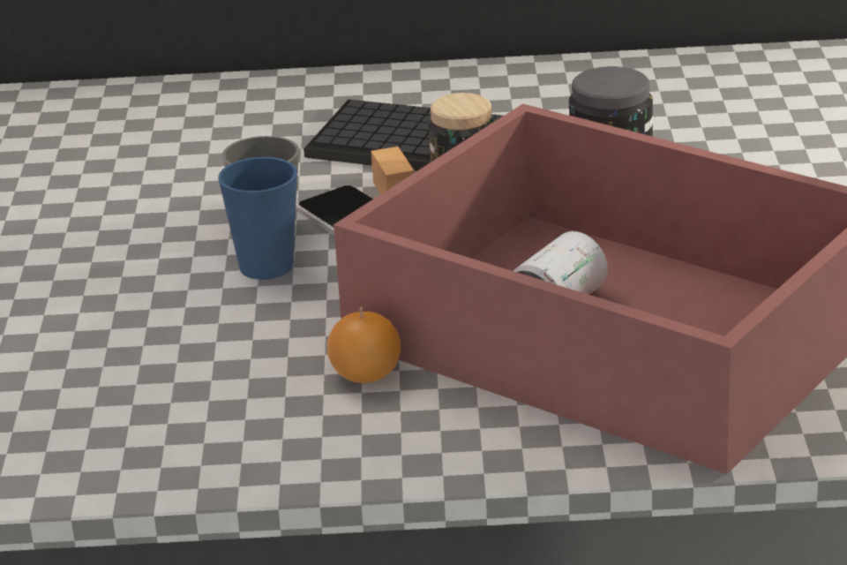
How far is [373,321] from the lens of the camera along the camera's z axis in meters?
1.821

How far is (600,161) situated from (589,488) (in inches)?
17.05

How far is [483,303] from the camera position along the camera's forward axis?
1.780m

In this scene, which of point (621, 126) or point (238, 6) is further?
point (238, 6)

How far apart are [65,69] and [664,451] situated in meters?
1.051

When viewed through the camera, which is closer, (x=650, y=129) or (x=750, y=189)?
(x=750, y=189)

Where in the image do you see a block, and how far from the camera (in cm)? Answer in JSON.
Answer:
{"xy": [389, 168], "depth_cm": 213.5}

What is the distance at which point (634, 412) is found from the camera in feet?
5.671

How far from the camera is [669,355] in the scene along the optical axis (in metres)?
1.679

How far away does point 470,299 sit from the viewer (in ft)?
5.866

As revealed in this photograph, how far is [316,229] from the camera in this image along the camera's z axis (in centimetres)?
210.3

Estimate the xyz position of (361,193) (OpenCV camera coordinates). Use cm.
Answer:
(-6.4, -9.2, 215.1)

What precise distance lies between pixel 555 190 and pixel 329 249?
0.231 m

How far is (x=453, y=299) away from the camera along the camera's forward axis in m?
1.801

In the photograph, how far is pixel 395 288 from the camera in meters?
1.838

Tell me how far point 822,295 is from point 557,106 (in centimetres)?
63.9

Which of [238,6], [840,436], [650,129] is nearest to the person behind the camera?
[840,436]

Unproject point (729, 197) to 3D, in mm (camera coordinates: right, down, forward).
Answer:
(284, -79, 1938)
